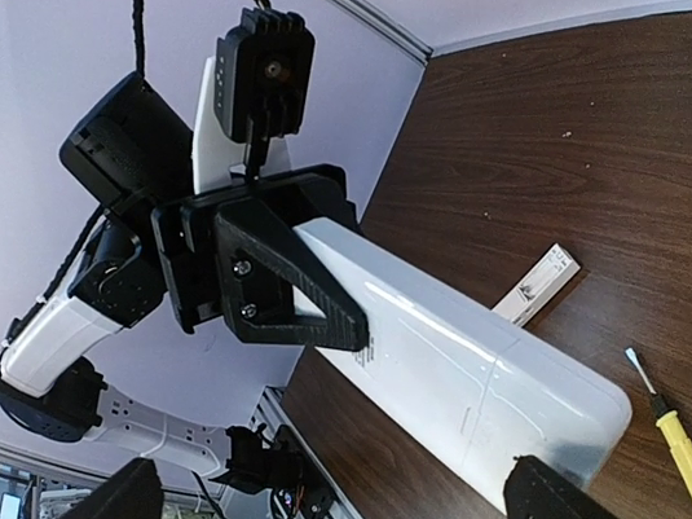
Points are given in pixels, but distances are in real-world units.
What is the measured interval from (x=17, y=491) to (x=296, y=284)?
4.812m

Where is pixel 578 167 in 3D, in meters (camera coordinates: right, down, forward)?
(0.256, -0.099, 0.428)

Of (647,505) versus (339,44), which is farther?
(339,44)

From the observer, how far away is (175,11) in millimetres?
598

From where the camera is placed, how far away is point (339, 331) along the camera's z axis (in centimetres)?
15.1

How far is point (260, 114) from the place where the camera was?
168mm

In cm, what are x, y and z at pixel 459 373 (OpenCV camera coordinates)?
(3.1, 3.1, 11.5)

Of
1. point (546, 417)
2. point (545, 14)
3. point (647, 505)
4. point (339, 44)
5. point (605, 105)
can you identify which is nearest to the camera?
point (546, 417)

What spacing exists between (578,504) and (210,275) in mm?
174

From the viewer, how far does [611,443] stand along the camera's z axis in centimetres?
8.1

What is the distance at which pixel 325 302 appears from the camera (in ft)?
0.493

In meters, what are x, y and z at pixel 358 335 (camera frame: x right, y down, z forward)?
(0.004, 0.026, 0.146)

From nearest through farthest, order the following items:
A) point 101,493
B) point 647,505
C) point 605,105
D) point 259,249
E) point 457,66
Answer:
point 101,493 → point 259,249 → point 647,505 → point 605,105 → point 457,66

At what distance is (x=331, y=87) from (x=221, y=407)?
0.628 metres

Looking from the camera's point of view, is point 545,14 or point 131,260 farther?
point 545,14

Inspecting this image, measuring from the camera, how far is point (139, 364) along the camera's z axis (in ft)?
2.280

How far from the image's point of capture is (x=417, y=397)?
0.442 feet

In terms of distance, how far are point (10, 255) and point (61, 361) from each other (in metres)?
0.364

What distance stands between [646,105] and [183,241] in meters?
0.459

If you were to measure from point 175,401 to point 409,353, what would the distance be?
733 mm

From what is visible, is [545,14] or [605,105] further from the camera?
[545,14]

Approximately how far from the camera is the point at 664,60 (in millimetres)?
359

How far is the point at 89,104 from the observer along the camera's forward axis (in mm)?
567
